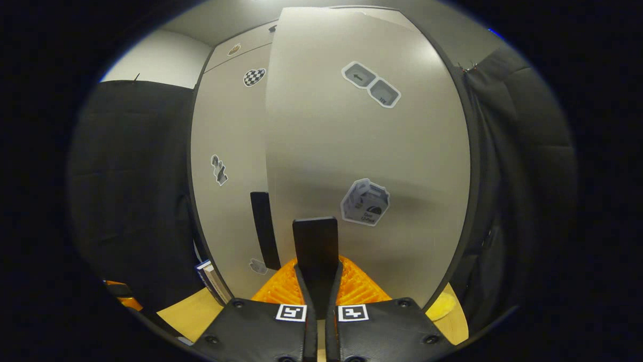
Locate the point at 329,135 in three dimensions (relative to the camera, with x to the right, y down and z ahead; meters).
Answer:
(0.007, -0.049, 0.154)

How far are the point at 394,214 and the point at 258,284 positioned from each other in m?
0.337

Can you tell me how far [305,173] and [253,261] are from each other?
0.830 feet

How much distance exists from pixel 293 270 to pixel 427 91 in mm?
236

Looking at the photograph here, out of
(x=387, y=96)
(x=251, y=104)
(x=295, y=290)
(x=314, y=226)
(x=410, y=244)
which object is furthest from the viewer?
(x=251, y=104)

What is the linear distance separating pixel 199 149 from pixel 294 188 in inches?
10.44

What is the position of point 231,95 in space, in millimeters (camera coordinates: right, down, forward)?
(-164, -178, 245)

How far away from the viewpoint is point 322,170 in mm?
160

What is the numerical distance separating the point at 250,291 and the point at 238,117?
1.433 ft

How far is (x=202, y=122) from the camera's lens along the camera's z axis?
0.265 meters

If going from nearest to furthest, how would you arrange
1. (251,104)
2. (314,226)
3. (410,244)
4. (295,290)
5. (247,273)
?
(295,290)
(314,226)
(410,244)
(251,104)
(247,273)

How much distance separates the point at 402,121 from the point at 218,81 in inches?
13.88

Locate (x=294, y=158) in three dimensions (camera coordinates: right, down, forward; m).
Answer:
(-0.025, -0.025, 0.160)

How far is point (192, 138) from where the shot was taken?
0.282 meters

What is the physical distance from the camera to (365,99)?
0.477ft

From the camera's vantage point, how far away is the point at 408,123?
0.480 feet

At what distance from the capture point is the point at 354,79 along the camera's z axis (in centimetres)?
14.2

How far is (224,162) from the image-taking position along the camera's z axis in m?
0.263

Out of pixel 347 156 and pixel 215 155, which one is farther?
pixel 215 155

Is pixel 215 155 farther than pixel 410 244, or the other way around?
pixel 215 155

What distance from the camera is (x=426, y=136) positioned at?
147 millimetres

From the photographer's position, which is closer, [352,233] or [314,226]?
[314,226]

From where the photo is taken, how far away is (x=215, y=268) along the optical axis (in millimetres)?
343
